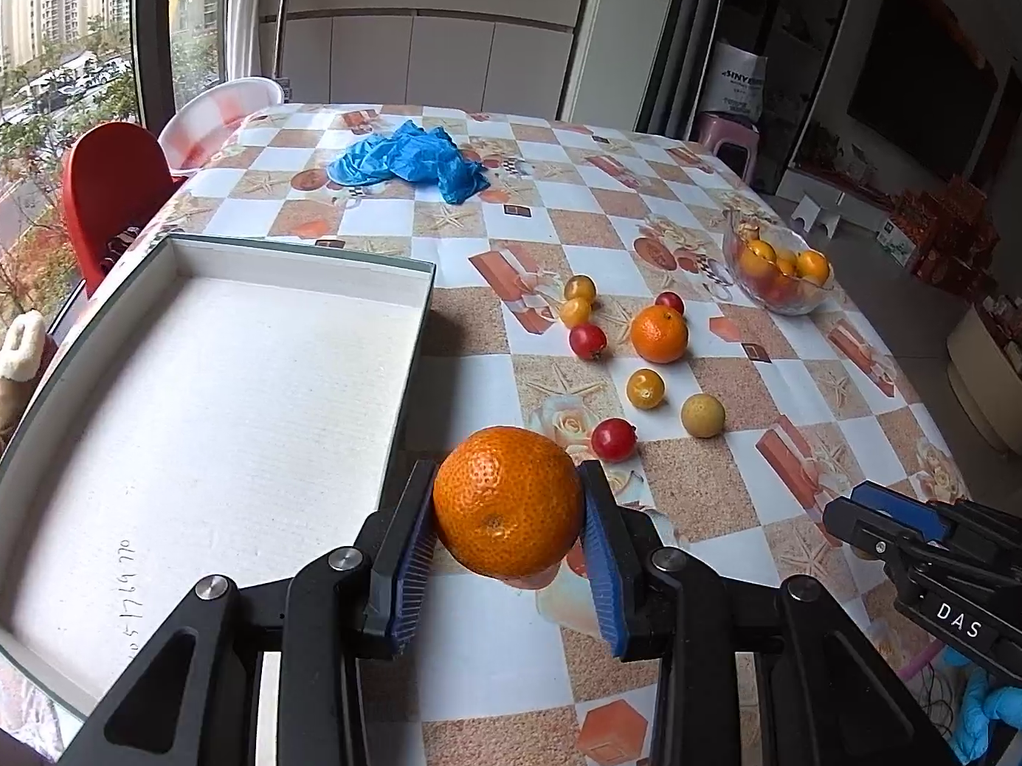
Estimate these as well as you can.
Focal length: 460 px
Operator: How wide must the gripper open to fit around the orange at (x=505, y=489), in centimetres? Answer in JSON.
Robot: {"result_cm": 3.5}
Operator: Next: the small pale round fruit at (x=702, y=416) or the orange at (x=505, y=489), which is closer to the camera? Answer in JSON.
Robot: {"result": "orange"}
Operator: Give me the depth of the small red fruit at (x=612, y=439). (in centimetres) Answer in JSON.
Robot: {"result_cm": 22.9}
